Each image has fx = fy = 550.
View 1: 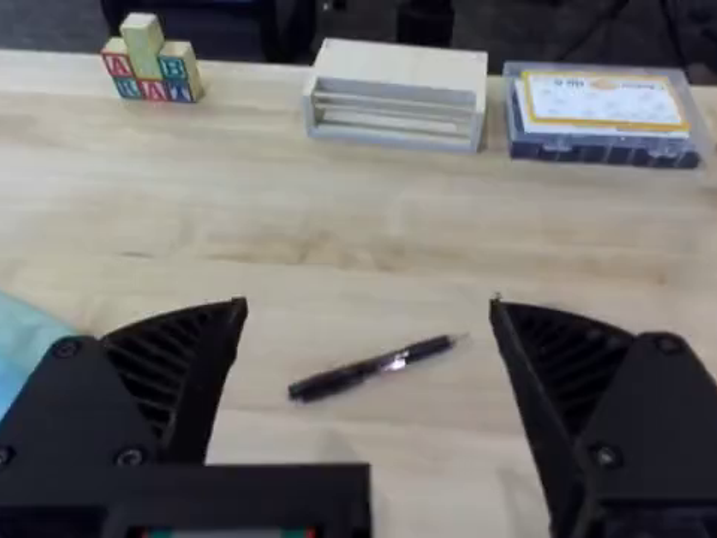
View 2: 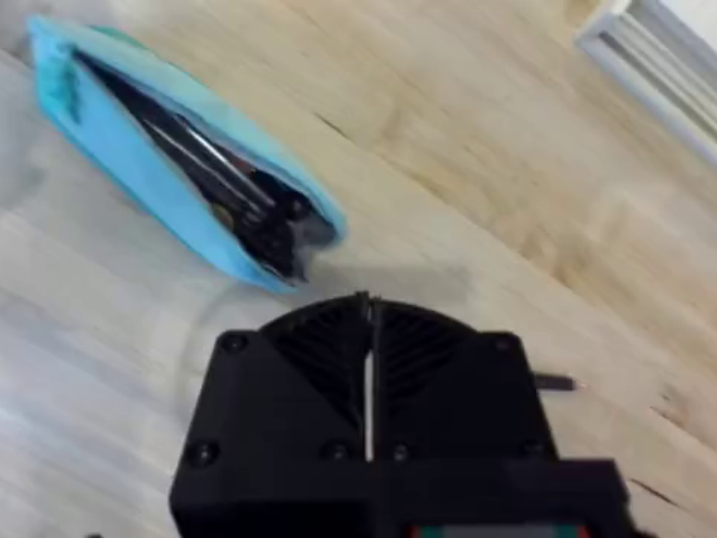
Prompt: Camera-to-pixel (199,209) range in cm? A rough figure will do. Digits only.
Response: 34

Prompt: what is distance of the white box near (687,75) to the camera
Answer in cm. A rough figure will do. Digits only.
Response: 45

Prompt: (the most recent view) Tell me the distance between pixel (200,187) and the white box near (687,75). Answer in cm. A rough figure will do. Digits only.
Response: 40

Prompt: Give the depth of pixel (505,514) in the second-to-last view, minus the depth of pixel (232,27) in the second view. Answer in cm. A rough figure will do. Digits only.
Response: -6

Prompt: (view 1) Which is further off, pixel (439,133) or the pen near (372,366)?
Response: pixel (439,133)

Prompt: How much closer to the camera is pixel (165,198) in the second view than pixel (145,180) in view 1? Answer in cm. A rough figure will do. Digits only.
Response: 21

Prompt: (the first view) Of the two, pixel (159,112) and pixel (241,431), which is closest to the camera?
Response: pixel (241,431)

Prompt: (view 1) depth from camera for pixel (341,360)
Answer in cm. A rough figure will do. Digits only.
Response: 42

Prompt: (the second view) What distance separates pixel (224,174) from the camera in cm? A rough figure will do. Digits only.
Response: 38

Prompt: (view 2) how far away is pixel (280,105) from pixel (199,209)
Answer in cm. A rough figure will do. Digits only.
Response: 12

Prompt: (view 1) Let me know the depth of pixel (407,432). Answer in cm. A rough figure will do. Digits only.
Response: 39

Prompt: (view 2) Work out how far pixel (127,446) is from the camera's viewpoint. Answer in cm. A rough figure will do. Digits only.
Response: 39

